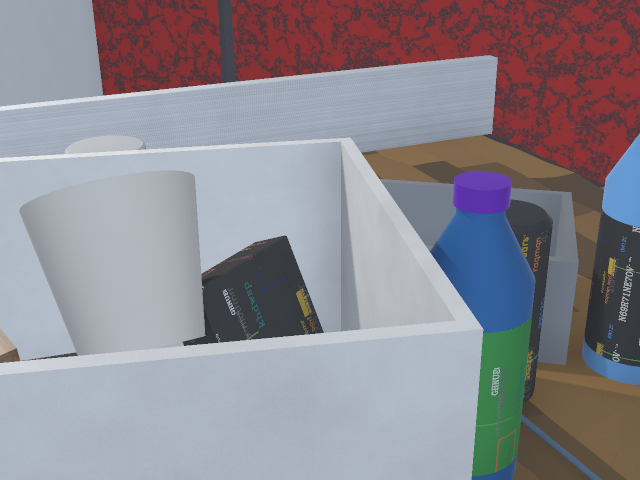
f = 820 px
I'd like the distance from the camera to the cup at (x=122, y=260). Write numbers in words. thirty-eight centimetres
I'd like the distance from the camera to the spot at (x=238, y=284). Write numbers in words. forty-six centimetres
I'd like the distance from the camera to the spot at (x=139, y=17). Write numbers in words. three hundred ninety-six centimetres
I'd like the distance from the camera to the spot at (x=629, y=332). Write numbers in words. fifty-six centimetres
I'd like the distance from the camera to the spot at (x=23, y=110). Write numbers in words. ninety centimetres
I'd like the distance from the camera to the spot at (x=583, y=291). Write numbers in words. seventy-one centimetres
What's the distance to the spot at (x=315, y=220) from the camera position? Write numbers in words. fifty-six centimetres
